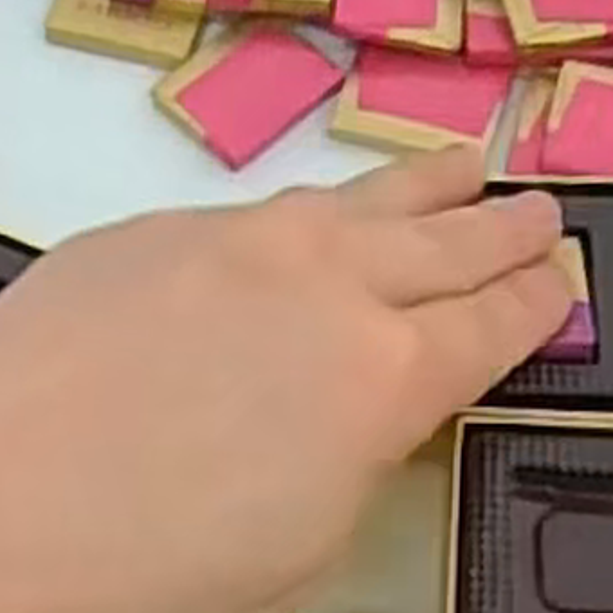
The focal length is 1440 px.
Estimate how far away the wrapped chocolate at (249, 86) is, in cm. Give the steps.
Opposite edges: (190, 135), (306, 37)
Real size ≈ 3.8 cm
Apparent size = √((306 − 190)² + (135 − 37)²) = 152 px
Distance = focal length × real size ÷ apparent size = 1440 × 3.8 ÷ 152 = 36.0 cm
